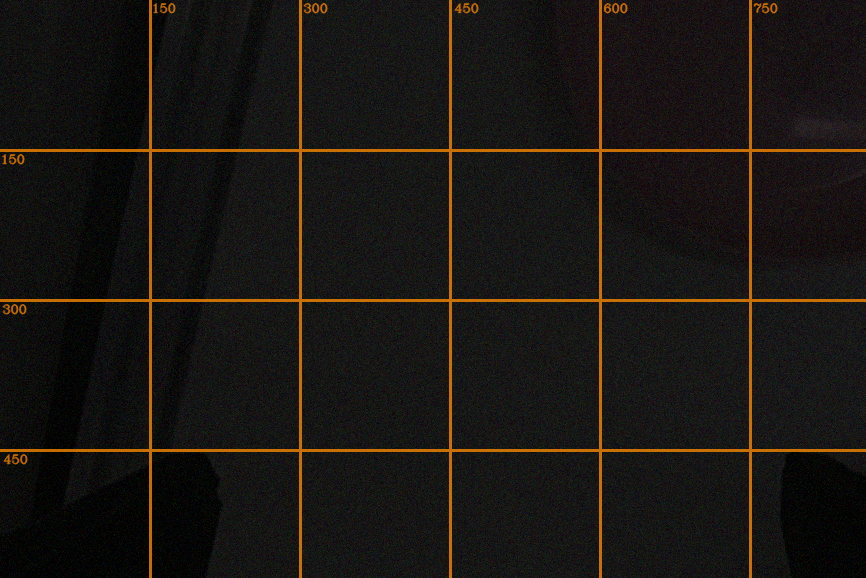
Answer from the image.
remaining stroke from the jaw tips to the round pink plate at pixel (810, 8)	11.0 inches
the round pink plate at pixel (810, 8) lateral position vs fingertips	right 4.9 inches
